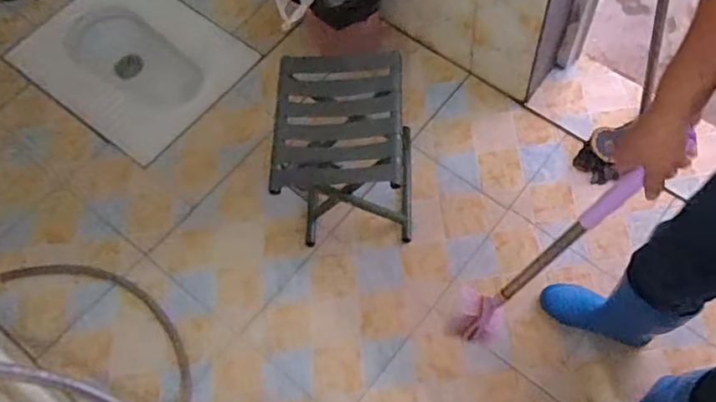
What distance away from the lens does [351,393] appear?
1.153m

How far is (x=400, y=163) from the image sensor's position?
104.5 centimetres

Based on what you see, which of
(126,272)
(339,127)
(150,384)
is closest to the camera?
(339,127)

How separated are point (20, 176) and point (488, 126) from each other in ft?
3.723

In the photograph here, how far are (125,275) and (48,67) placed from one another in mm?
649

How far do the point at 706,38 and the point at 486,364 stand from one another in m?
0.850

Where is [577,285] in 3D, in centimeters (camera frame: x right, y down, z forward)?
(47.2, 18.0, 114.4)

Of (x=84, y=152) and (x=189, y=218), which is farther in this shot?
(x=84, y=152)

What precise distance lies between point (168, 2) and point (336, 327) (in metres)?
0.982

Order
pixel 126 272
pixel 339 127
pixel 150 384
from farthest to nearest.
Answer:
pixel 126 272, pixel 150 384, pixel 339 127

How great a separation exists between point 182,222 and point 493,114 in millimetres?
777

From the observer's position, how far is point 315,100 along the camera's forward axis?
111.2 centimetres

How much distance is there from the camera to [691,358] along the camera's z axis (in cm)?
106.8

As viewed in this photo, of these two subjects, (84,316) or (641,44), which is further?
(641,44)

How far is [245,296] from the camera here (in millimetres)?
1259

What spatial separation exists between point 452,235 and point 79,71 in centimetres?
110.1

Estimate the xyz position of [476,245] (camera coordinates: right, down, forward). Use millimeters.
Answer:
(272, 101, 1242)

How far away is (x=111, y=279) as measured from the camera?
1334 millimetres

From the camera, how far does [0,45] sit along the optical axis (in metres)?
1.604

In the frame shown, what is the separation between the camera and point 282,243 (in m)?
1.304

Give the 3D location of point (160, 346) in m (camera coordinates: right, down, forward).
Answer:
(-0.399, 0.303, 1.242)

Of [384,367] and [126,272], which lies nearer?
[384,367]

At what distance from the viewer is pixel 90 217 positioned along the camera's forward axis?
141.5 cm
